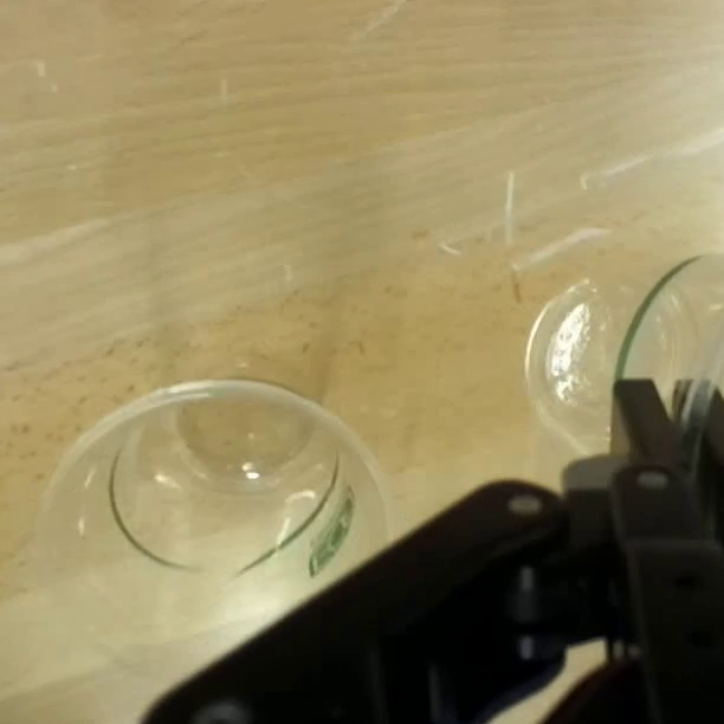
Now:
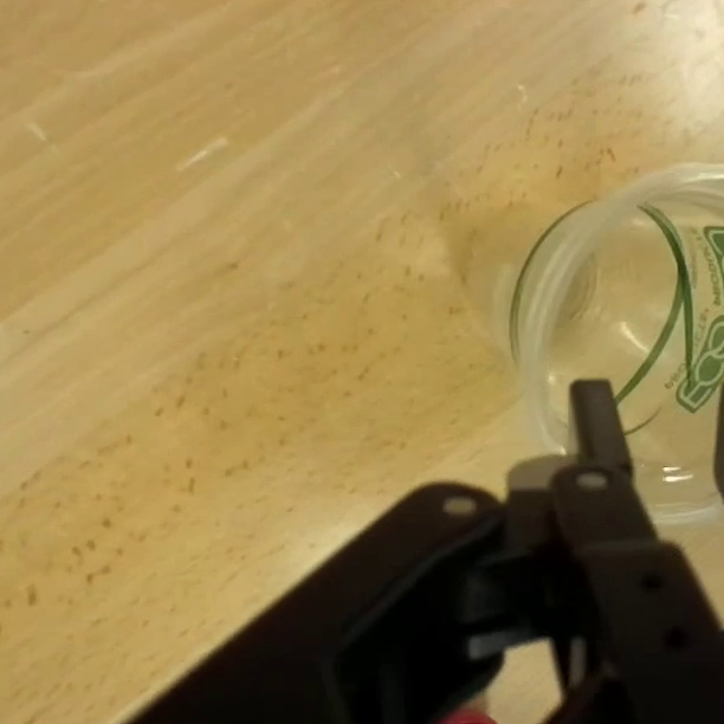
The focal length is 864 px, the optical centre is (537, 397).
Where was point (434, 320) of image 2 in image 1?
[144, 438]
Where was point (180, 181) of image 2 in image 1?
out of view
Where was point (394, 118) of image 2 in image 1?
[153, 259]
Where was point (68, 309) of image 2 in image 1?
out of view
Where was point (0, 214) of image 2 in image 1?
out of view
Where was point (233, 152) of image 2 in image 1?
out of view
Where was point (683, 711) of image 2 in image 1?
on the gripper
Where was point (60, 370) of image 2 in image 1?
out of view
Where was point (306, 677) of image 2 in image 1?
on the gripper
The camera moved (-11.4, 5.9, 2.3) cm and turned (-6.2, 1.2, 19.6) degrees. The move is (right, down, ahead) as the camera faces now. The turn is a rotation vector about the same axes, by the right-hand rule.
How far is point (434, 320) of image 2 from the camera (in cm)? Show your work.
Same point in image 1: (144, 438)
Lens distortion: small
Without the rotation = (144, 438) rotated by (6.2, -1.2, -19.6) degrees = (146, 479)
Parallax in x = 146 - 434 = -288 px
Pixels from centre = 146 - 537 = -391 px
Depth = (focal length × move right - pixels from centre × move ahead) / parallax = (864 × (-11.4) - (-391) × 2.3) / (-288) = (-9849.6 - (-899.3)) / (-288) = -8950.3 / (-288) = 31.1 cm
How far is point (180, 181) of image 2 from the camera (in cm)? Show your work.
Same point in image 1: out of view, so can't triangulate
Estimated depth ≈ 26.4 cm
